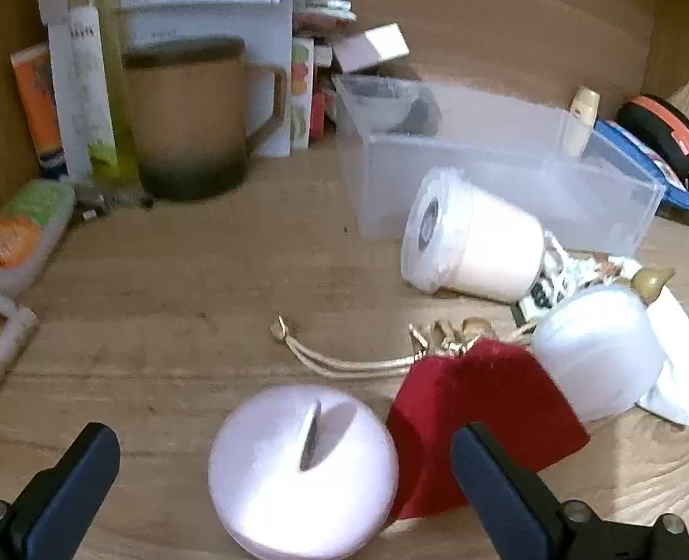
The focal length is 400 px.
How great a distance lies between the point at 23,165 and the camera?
0.819 ft

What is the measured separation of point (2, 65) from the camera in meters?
0.193

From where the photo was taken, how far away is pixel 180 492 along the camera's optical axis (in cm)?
12.7

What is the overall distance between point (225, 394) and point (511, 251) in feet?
0.511

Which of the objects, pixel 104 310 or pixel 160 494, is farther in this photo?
pixel 104 310

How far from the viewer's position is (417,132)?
0.381m

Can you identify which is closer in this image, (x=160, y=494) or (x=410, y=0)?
(x=160, y=494)

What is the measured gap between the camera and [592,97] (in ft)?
1.392

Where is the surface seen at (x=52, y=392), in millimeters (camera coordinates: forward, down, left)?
(147, 52, 137)

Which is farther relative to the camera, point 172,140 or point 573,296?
point 172,140

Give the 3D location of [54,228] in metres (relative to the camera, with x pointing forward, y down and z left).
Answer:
(0.219, -0.040, 0.195)

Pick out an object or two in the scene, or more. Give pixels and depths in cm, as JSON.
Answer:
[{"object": "paper roll", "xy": [474, 240], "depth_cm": 18.9}]

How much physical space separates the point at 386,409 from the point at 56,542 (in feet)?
0.456

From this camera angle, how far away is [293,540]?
0.093m

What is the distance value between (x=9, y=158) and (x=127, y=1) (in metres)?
0.156

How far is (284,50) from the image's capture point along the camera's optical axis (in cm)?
28.9

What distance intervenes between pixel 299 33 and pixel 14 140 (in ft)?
0.847

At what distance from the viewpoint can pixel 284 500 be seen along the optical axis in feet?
0.327
